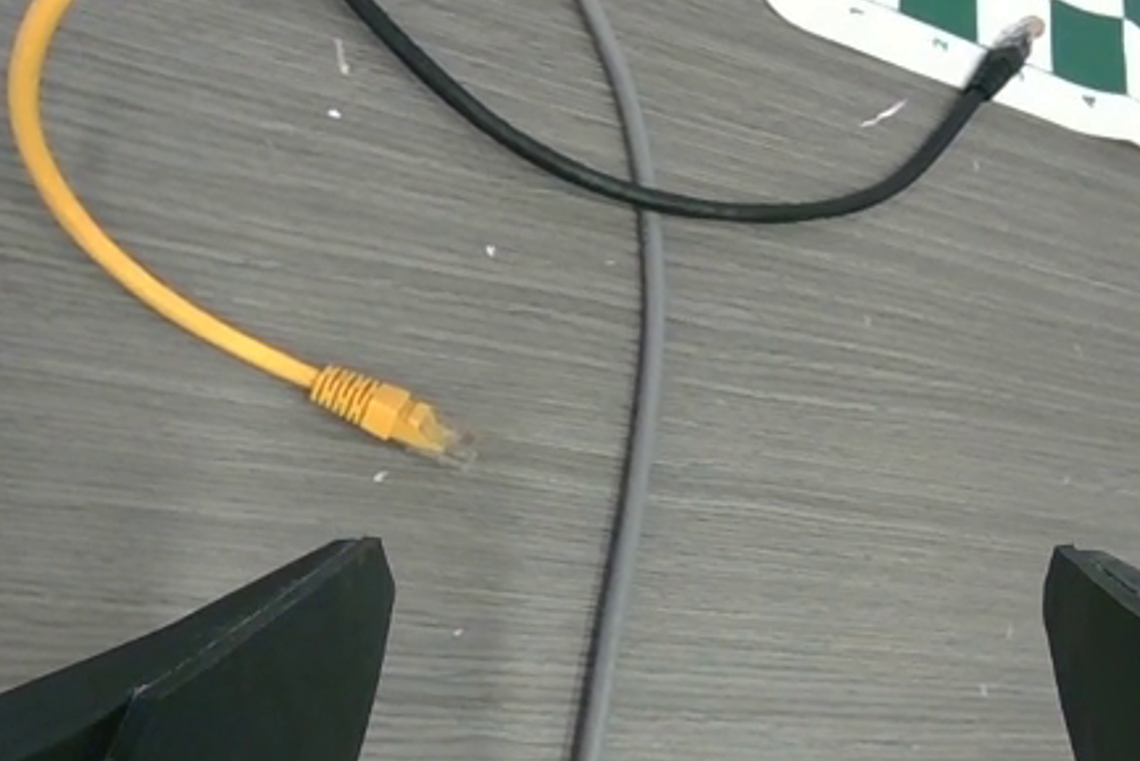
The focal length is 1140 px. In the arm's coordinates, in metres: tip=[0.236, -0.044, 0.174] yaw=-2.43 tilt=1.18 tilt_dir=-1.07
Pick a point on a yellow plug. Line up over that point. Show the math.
Yellow plug: pixel (367, 401)
Going straight down, the gripper lands at: (422, 643)
Gap right in the image ≈ -0.021 m
Gap up in the image ≈ 0.058 m
Image right, in the arm's axes = (cos(yaw), sin(yaw)) = (cos(-2.43), sin(-2.43)) = (-0.757, -0.653)
Image up, in the arm's axes = (-sin(yaw), cos(yaw)) = (0.653, -0.757)
Move = gap right × image right + gap up × image up = -0.021 × (-0.757, -0.653) + 0.058 × (0.653, -0.757) = (0.054, -0.030) m
Target = tip + move = (0.236, -0.044) + (0.054, -0.030) = (0.290, -0.074) m
Distance to move = √(0.054² + (-0.030)²) = 0.062 m
Lined up already (within 0.02 m)? 0.062 ≥ 0.02, so no
